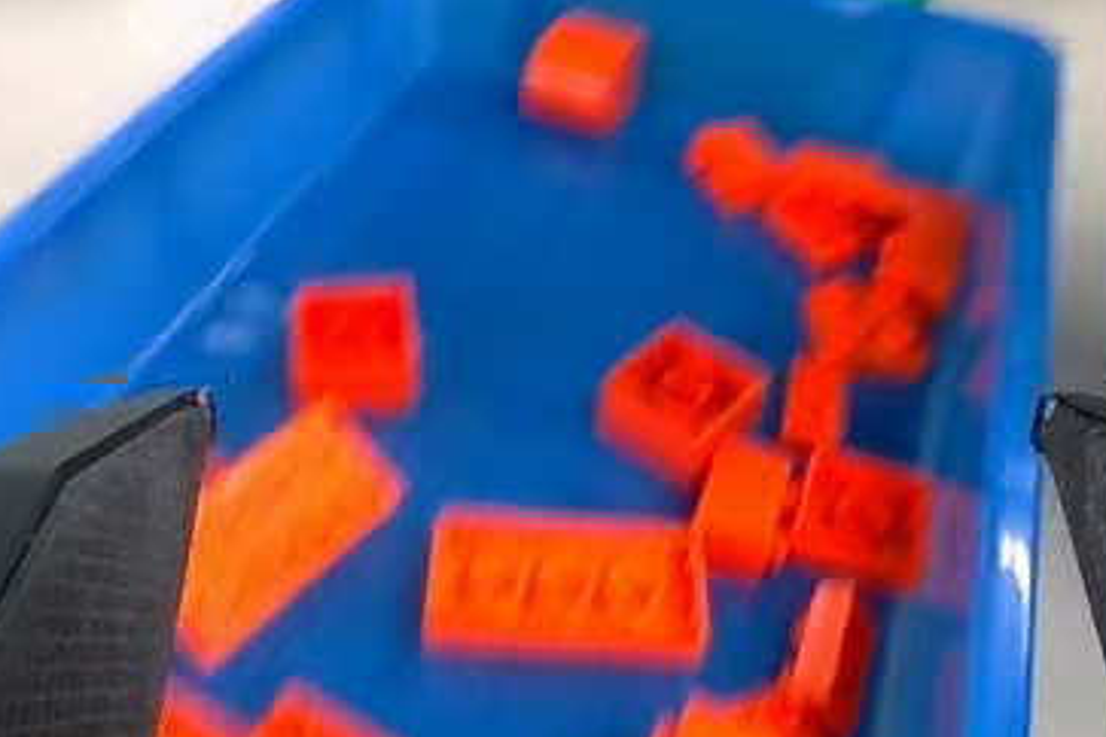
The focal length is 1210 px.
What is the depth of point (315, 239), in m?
0.37
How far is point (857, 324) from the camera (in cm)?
33.7
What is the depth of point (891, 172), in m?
0.41
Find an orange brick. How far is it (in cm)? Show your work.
Pixel: (528, 586)
Edges: (430, 576), (704, 599)
Size in the image = √((704 - 430)² + (599 - 576)²) = 275 px
Actual size ≈ 5.9 cm
Depth = focal length × actual size / size in the image = 1210 × 5.9 / 275 = 26.0 cm
